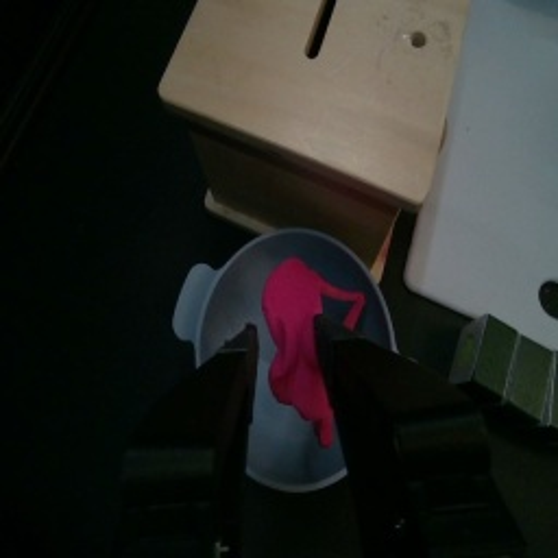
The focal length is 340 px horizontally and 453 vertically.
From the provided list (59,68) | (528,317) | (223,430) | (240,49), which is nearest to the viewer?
(223,430)

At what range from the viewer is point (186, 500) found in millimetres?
70

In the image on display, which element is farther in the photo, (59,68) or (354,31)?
(59,68)

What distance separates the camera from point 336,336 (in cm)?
11.9

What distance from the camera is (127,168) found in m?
0.30

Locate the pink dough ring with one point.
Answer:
[295,328]

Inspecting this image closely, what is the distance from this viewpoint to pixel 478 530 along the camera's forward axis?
0.210ft

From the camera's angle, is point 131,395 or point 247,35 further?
point 131,395

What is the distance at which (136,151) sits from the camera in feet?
1.00

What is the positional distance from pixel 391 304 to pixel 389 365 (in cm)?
17.7

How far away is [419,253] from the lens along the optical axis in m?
0.27

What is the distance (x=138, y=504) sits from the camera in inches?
2.72

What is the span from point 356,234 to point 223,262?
4.35 inches

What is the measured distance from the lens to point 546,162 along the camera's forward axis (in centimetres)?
27.8

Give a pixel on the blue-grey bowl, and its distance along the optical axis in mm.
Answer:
(227, 295), 230 mm

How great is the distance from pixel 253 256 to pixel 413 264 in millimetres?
128

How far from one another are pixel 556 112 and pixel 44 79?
47.1 centimetres

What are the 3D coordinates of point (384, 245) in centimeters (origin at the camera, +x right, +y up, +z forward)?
(8.4, 2.1, 27.2)

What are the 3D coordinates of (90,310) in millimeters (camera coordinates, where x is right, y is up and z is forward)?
(-153, -19, 274)
